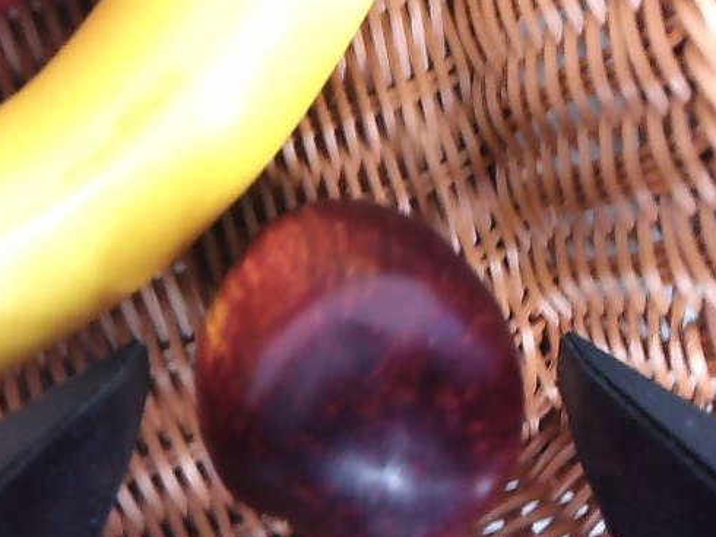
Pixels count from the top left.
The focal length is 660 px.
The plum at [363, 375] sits 2.3 cm from the gripper's fingertips.
